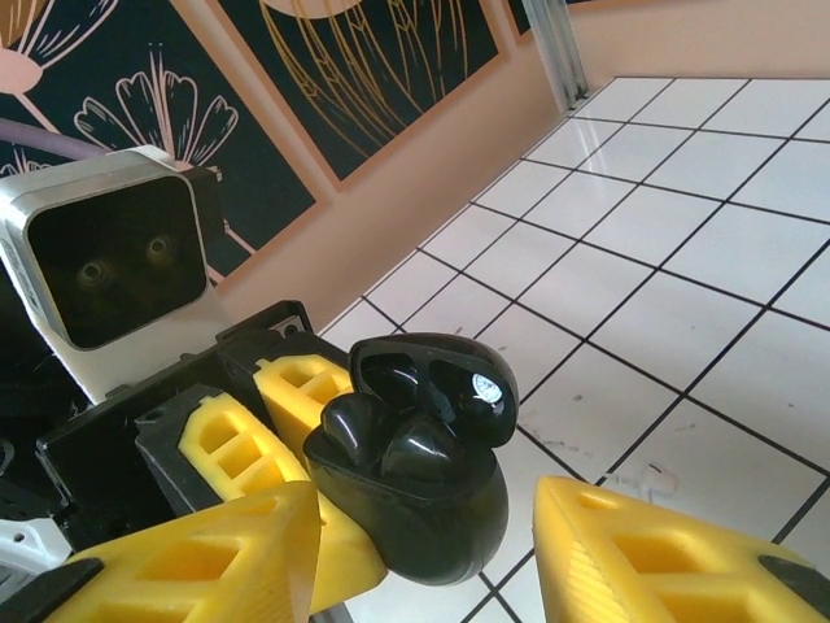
Seen from the camera, the black charging case near (428, 506) lies at a depth of 93 mm.
